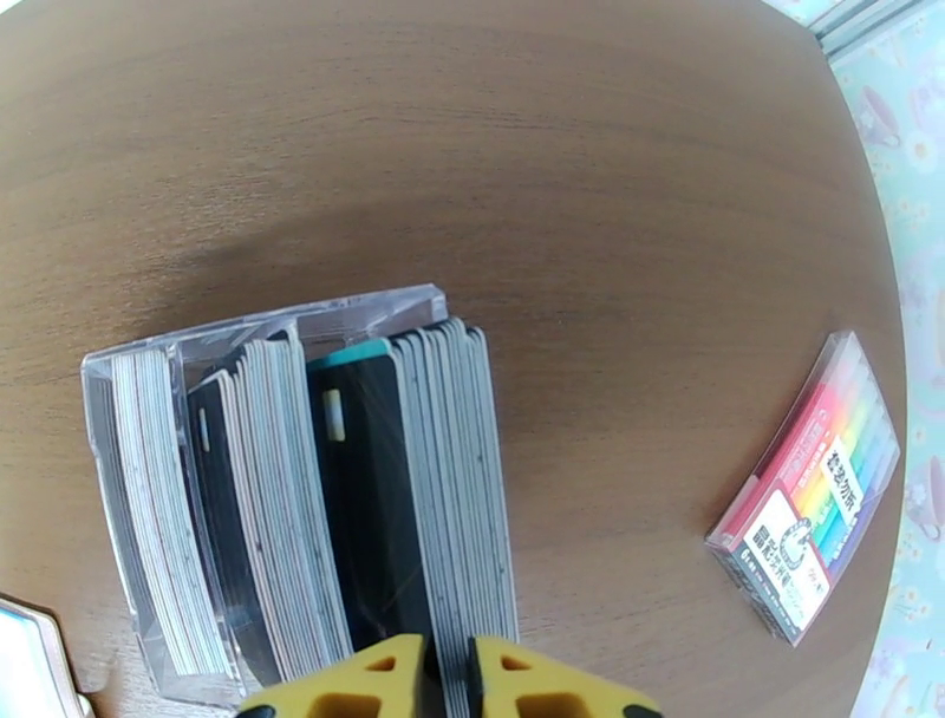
Still short of the credit cards at x=354, y=496 after the jaws advance 36 millimeters straight ahead? Answer yes or no.
No
Which way is the credit cards at x=354, y=496 from the fingertips, left or right, and how far? (Unit: millimeters)
The sideways correction needed to align the end effector with the credit cards at x=354, y=496 is 26 millimeters to the left.
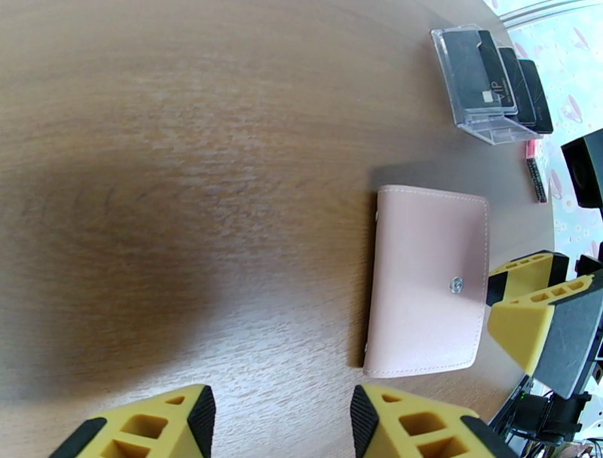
Still short of the holder at x=425, y=282 after the jaws advance 60 millimeters straight ahead? Answer yes or no.
Yes
Which way is the holder at x=425, y=282 from the fingertips, left or right, and how far? (Unit: millimeters)
The sideways correction needed to align the end effector with the holder at x=425, y=282 is 72 millimeters to the right.
